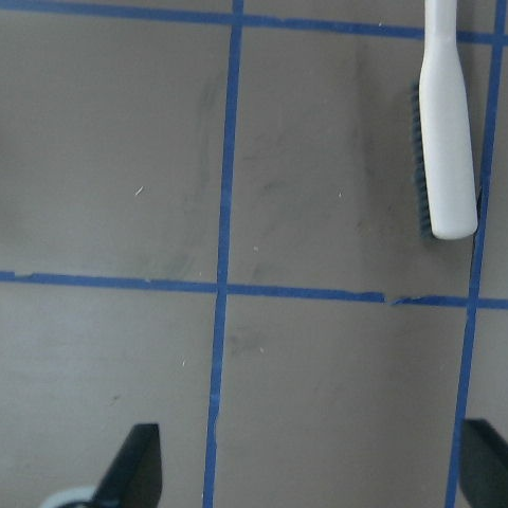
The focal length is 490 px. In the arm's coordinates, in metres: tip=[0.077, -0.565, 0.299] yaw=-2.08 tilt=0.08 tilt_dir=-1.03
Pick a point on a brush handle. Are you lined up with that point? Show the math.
Brush handle: at (443, 113)
Spot straight below the gripper: (274, 306)
Offset right in the image ≈ 0.136 m
Offset up in the image ≈ 0.159 m
Image right, in the arm's axes = (cos(yaw), sin(yaw)) = (cos(-2.08), sin(-2.08)) = (-0.487, -0.873)
Image up, in the arm's axes = (-sin(yaw), cos(yaw)) = (0.873, -0.487)
Move = offset right × image right + offset up × image up = 0.136 × (-0.487, -0.873) + 0.159 × (0.873, -0.487) = (0.073, -0.196) m
New position = tip + move = (0.077, -0.565) + (0.073, -0.196) = (0.150, -0.761) m
Length of the move = √(0.073² + (-0.196)²) = 0.209 m
Lined up (within 0.02 m)? 0.209 ≥ 0.02, so no
